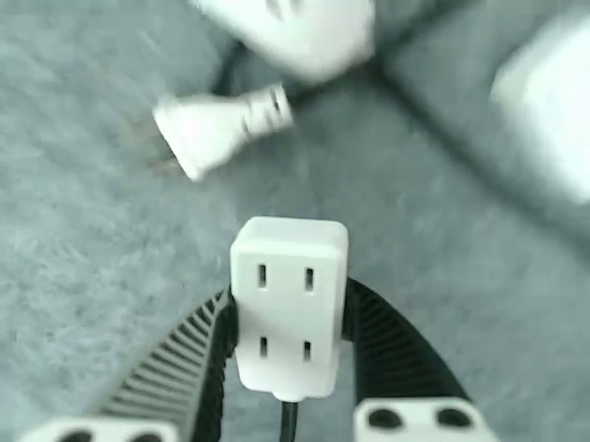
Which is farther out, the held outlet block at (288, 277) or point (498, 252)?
point (498, 252)
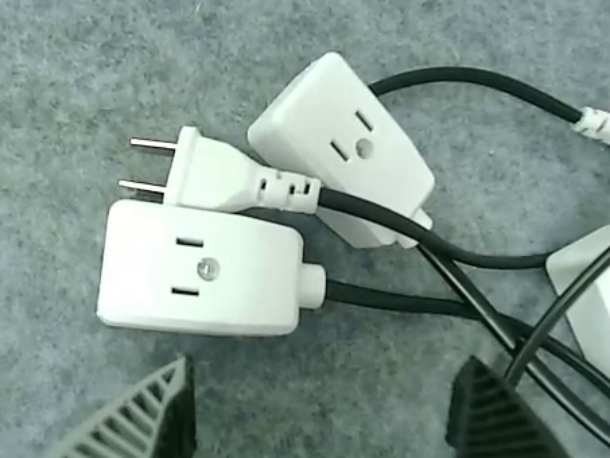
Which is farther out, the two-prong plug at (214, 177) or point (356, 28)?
point (356, 28)
